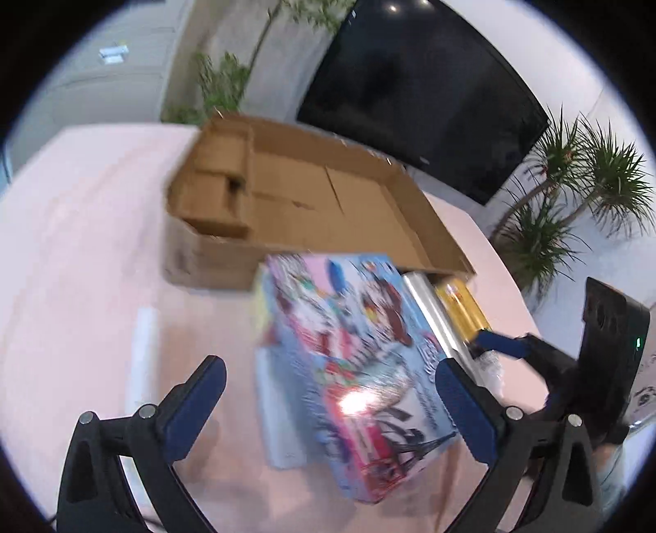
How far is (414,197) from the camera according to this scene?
51.9 cm

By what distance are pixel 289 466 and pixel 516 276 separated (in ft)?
4.797

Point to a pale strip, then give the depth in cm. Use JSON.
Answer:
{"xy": [142, 353], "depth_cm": 18.4}

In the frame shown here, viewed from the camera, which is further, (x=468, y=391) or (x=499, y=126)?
(x=499, y=126)

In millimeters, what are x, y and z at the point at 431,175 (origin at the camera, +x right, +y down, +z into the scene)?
(466, -486, 1012)

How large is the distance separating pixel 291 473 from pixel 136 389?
0.161m

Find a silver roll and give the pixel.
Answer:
(431, 312)

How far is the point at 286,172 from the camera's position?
0.453 m

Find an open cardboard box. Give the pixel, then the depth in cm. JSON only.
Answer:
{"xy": [410, 197], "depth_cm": 52.8}

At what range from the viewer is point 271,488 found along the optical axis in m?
0.164

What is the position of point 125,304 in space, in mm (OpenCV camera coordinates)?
(-215, 24, 199)

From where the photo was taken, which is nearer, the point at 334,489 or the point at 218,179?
the point at 334,489

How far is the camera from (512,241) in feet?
3.787

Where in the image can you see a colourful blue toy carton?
(353,345)

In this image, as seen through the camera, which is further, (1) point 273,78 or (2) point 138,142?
(1) point 273,78

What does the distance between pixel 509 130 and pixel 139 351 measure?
4.702ft

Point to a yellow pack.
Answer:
(461,308)

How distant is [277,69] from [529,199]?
4.838 ft

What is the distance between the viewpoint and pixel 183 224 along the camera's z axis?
0.188 metres

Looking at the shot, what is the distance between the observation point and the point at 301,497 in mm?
168

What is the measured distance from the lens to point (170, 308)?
22.5 centimetres

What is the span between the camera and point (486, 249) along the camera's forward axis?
2.614 ft
